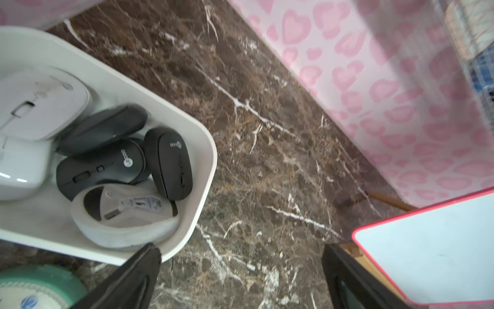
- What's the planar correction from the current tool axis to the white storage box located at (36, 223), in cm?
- The sideways and vertical offset from the gripper's axis to the white storage box located at (36, 223) is 21.4 centimeters to the left and 5.4 centimeters down.
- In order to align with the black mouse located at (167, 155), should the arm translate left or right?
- Relative to my fingers, the black mouse located at (167, 155) is on my left.
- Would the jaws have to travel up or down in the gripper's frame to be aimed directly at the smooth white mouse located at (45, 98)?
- In the gripper frame, pointing straight at the smooth white mouse located at (45, 98) requires the gripper to move up.
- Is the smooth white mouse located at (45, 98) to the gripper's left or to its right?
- The lateral correction needed for the smooth white mouse located at (45, 98) is to the left.
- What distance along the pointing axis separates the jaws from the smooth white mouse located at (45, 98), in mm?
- Only counting the approach direction, the smooth white mouse located at (45, 98) is forward of the fingertip plane by 122 millimeters.
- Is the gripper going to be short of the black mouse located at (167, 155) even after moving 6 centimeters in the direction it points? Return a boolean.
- true
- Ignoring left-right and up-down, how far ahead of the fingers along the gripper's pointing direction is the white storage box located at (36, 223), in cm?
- The axial distance from the jaws to the white storage box located at (36, 223) is 6.8 centimeters.
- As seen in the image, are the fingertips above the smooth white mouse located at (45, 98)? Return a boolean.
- False.
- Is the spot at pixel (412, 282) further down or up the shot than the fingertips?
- The spot at pixel (412, 282) is further down in the shot.
